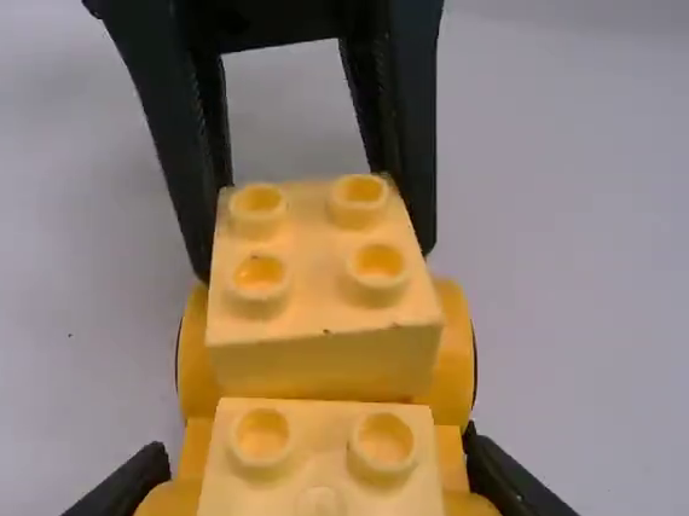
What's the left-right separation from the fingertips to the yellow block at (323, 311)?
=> 0.001 m to the right
